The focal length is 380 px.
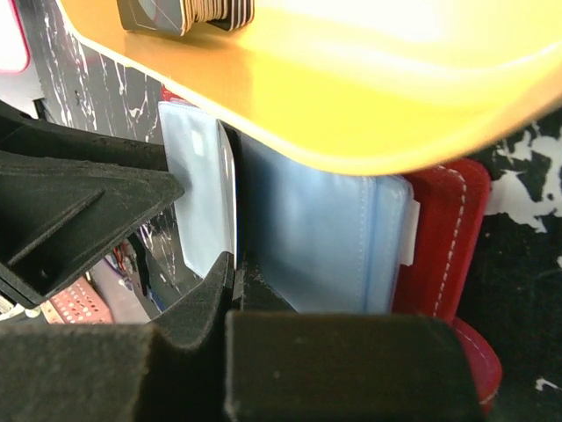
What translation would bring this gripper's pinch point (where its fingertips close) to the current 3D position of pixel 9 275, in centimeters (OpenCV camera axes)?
(-9.8, 0.8, 0.5)

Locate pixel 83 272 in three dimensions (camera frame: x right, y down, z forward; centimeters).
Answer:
(-9.2, 2.8, 17.1)

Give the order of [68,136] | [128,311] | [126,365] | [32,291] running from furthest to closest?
[128,311]
[68,136]
[32,291]
[126,365]

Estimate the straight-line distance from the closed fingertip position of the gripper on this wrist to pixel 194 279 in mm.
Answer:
117

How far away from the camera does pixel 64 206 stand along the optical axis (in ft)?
0.530

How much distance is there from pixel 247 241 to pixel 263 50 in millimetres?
70

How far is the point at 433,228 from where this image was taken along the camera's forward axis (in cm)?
9.2

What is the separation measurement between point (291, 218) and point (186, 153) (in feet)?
0.226

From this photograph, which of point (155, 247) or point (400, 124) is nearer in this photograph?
point (400, 124)

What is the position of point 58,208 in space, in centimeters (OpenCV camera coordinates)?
(-9.8, -0.1, 16.1)

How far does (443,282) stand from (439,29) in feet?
0.183

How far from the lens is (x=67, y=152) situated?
0.628 ft

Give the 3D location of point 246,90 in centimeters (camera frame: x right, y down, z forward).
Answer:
(-0.8, -2.6, 8.3)

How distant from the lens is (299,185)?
0.116 meters

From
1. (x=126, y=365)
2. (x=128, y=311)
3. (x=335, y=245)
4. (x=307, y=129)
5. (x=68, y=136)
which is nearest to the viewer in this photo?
(x=126, y=365)

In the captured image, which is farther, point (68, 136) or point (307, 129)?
point (68, 136)

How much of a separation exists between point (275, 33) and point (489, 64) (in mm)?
62

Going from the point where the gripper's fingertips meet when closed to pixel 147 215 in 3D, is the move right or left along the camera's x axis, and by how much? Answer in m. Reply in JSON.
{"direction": "left", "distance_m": 0.044}

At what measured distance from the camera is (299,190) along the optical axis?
0.116 meters

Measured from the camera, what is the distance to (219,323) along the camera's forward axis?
0.252 ft

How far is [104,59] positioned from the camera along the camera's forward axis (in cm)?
25.8

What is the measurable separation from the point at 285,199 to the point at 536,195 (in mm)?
67

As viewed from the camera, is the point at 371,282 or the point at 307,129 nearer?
the point at 307,129

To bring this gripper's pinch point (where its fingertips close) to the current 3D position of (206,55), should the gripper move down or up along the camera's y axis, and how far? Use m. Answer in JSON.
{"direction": "up", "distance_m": 0.065}

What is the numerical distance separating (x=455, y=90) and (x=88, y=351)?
7.5cm

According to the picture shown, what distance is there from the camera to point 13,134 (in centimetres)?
18.0

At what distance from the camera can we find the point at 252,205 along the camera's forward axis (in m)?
0.140
